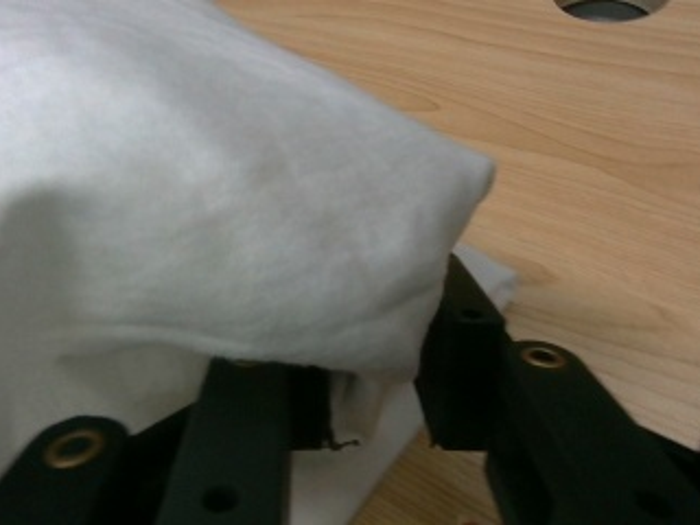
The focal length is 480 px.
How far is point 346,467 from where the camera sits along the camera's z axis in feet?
0.35

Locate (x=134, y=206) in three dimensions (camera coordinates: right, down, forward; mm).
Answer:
(-32, -8, 68)

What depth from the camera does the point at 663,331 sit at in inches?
5.55

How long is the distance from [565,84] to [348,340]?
18.1cm

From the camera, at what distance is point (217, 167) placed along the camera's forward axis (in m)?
0.07

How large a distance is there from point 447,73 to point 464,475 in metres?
0.17

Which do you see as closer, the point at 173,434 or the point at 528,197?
the point at 173,434

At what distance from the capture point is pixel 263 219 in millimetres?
71

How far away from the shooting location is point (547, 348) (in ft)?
0.25

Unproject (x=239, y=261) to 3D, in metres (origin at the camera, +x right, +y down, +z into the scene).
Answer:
(-0.017, 0.000, 0.070)

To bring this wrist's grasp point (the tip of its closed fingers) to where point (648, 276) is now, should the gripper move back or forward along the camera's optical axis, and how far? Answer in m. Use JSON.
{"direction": "forward", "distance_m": 0.038}

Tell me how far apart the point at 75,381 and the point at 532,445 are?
2.95 inches

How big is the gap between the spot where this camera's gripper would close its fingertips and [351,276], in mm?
40

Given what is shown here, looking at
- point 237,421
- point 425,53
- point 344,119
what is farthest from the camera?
point 425,53

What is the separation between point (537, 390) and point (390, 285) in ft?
0.08

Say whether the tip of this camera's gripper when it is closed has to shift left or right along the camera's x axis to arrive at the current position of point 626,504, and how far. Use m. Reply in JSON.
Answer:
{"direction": "right", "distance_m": 0.026}

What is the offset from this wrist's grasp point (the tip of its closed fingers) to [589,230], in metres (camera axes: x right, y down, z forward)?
(0.078, -0.017, 0.050)

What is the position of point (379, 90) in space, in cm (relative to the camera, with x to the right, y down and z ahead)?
(1.3, -7.9, 21.9)

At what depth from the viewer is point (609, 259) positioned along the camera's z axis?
0.16 metres

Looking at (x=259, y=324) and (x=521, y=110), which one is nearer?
(x=259, y=324)

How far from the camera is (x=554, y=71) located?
21.0 centimetres

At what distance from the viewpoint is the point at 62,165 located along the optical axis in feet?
0.21

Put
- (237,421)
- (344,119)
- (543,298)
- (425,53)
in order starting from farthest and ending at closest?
(425,53)
(543,298)
(344,119)
(237,421)

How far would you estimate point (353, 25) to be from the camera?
0.830 feet

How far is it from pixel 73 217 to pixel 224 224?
0.88 inches

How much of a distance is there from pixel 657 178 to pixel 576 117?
4.0 centimetres

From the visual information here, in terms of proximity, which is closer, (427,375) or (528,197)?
(427,375)
